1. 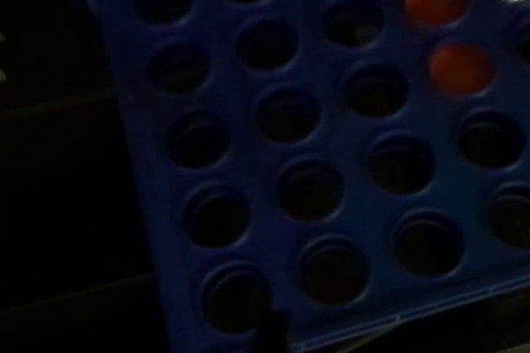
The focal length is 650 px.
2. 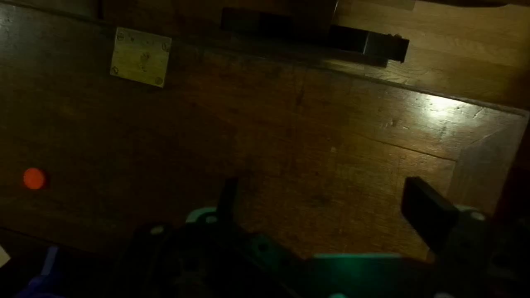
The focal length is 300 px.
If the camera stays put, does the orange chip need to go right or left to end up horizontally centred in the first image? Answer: left
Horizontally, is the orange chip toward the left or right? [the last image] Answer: left
